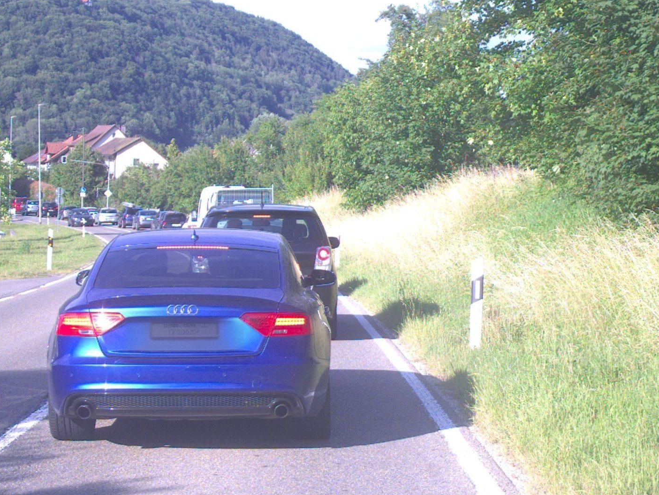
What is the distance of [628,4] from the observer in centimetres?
2398

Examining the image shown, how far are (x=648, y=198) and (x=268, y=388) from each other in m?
16.2

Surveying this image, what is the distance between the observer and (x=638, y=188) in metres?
24.5

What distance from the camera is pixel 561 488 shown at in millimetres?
8672

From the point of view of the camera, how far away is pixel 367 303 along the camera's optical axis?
2687 centimetres

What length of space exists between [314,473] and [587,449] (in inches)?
62.5

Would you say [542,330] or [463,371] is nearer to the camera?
[463,371]

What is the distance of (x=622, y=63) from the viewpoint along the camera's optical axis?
26.4 m

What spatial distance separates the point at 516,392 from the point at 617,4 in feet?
42.4

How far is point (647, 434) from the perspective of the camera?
9255mm

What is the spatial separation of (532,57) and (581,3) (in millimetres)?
4836

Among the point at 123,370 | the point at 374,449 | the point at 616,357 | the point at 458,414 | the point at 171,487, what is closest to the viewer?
the point at 171,487

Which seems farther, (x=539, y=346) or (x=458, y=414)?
(x=539, y=346)

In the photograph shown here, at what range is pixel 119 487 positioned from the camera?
932 centimetres

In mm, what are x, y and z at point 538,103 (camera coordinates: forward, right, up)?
(31102, 4055, 2775)

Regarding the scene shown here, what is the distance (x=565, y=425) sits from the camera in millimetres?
10188

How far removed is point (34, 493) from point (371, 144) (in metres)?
62.5

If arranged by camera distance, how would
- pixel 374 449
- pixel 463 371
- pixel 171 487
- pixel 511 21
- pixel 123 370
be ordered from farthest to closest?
pixel 511 21, pixel 463 371, pixel 374 449, pixel 123 370, pixel 171 487

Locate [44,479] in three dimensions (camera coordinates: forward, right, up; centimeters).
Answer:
(915, -161, -130)

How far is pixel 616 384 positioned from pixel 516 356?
91.8 inches

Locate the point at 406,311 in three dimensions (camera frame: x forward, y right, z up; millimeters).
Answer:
(22422, 1072, -878)

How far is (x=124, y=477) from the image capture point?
923cm

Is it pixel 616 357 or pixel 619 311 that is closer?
pixel 616 357
